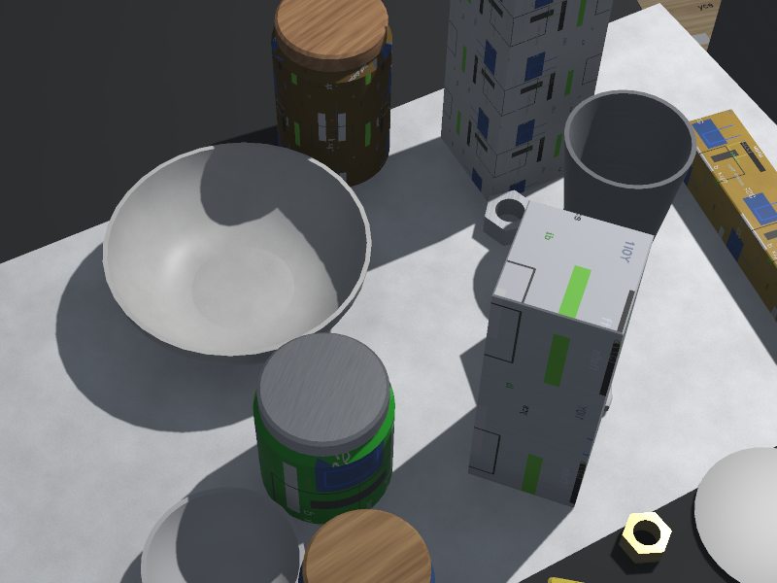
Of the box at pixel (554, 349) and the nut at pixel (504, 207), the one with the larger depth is the nut.
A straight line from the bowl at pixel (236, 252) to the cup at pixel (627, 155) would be 27 cm long.
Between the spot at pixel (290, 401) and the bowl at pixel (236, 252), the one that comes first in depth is the spot at pixel (290, 401).
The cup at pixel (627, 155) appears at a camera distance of 91 cm.
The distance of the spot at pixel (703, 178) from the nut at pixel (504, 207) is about 14 cm.
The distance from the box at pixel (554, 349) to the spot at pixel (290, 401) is 15 cm.
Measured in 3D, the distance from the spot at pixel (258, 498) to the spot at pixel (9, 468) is 16 cm.
